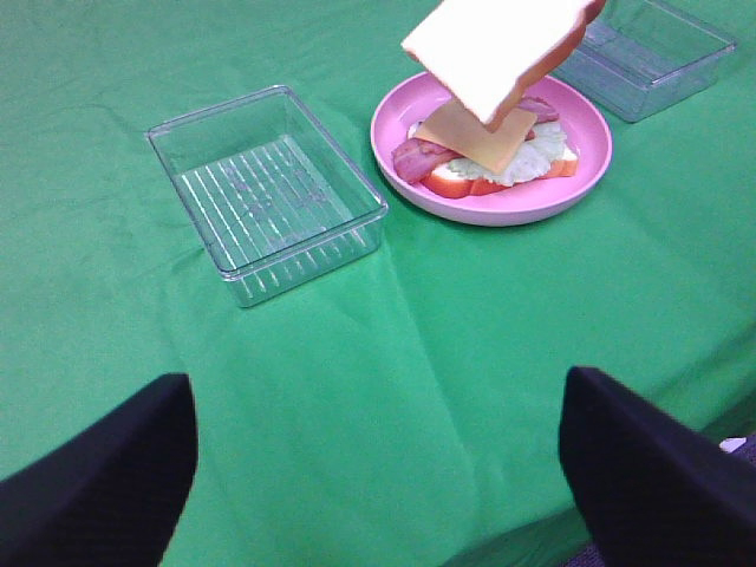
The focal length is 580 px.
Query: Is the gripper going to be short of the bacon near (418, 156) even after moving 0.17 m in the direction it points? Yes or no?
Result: yes
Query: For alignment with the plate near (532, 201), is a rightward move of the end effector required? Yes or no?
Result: yes
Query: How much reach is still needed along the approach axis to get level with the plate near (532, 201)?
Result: 37.9 cm
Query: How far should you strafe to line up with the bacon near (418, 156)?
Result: right by 4.4 cm
